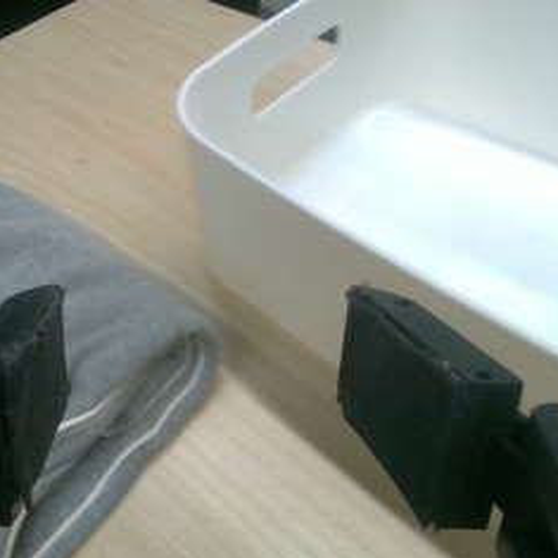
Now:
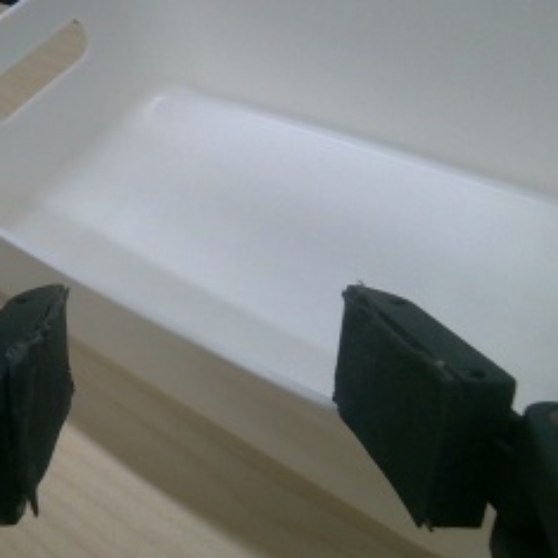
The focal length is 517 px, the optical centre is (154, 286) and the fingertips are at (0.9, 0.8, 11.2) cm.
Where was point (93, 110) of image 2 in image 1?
[321, 116]
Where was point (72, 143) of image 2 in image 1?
[295, 147]
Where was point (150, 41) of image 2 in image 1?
[387, 54]
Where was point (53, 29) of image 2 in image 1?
[318, 31]
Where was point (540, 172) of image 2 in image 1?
out of view
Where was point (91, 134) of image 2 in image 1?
[311, 139]
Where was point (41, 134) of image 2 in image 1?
[275, 134]
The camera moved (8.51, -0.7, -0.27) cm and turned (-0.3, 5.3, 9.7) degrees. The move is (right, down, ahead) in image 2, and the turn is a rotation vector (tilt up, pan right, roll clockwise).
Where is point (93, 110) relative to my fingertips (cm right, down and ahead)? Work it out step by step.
In image 1: (321, 116)
Lens distortion: small
With the camera's turn undone = (321, 116) rotated by (0.3, -5.3, -9.7) degrees = (240, 96)
Parallax in x = 240 - 93 = 147 px
Pixels from centre = 240 - 154 = 86 px
Depth = (focal length * move right - pixels from centre * move ahead) / parallax = (517 * 8.51 - 86 * (-0.27)) / 147 = (4399.67 - (-23.22)) / 147 = 4422.89 / 147 = 30.1 cm
Right of the camera = (x - centre x) * depth / focal length = (93 - 154) * 30.1 / 517 = -3.6 cm
Down from the camera = (y - centre y) * depth / focal length = (110 - 286) * 30.1 / 517 = -10.2 cm
Offset = (right, down, depth) - fingertips = (-3.6, -10.2, 30.1) - (0.9, 0.8, 11.2) = (-4.5, -11.0, 18.9) cm
If I closed now, would that point be between the fingertips? no
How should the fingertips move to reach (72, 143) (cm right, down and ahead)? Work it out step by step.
In image 1: (295, 147)
Lens distortion: small
With the camera's turn undone = (295, 147) rotated by (0.3, -5.3, -9.7) degrees = (220, 129)
Parallax in x = 220 - 72 = 148 px
Pixels from centre = 220 - 154 = 66 px
Depth = (focal length * move right - pixels from centre * move ahead) / parallax = (517 * 8.51 - 66 * (-0.27)) / 148 = (4399.67 - (-17.82)) / 148 = 4417.49 / 148 = 29.8 cm
Right of the camera = (x - centre x) * depth / focal length = (72 - 154) * 29.8 / 517 = -4.7 cm
Down from the camera = (y - centre y) * depth / focal length = (143 - 286) * 29.8 / 517 = -8.2 cm
Offset = (right, down, depth) - fingertips = (-4.7, -8.2, 29.8) - (0.9, 0.8, 11.2) = (-5.6, -9.0, 18.6) cm
If I closed now, would that point be between the fingertips? no
